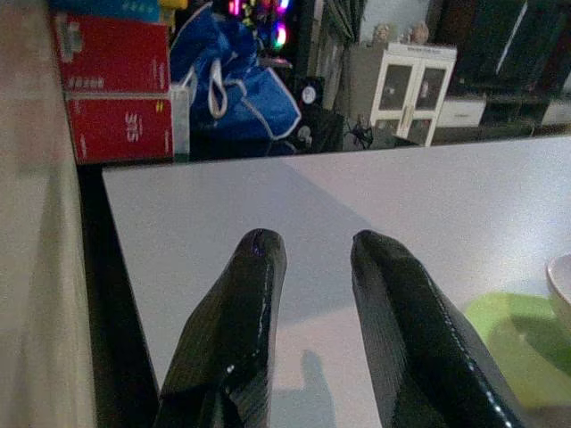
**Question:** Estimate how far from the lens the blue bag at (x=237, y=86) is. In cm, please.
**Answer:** 69.7 centimetres, roughly.

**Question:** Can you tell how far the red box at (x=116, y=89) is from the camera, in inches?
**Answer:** Roughly 21.3 inches.

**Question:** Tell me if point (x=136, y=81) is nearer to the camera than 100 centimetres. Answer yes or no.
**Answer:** Yes.

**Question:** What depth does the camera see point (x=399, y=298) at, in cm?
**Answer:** Looks like 6.8 centimetres.

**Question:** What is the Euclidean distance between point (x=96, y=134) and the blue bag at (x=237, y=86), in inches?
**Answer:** Straight line: 10.9 inches.

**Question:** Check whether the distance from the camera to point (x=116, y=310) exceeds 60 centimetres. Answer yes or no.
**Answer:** No.

